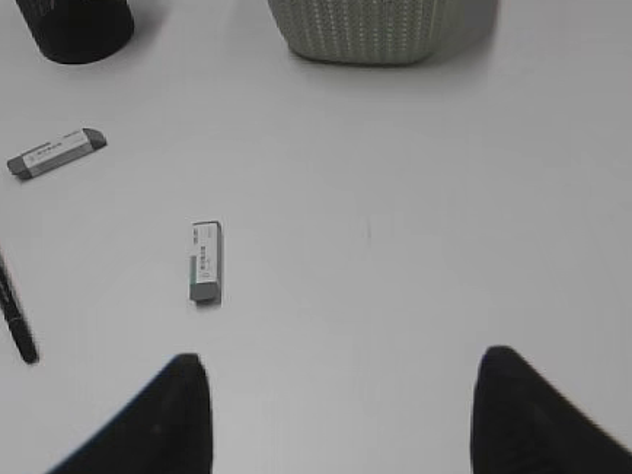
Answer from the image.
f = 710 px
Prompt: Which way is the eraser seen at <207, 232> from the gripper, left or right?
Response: left

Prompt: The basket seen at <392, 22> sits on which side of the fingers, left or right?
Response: right

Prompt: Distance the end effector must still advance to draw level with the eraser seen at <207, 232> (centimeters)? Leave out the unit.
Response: 30.4

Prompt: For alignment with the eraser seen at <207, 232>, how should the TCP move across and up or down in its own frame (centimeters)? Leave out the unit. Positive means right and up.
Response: -7.8, -9.3

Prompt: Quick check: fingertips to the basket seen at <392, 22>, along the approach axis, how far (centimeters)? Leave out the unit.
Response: 41.1

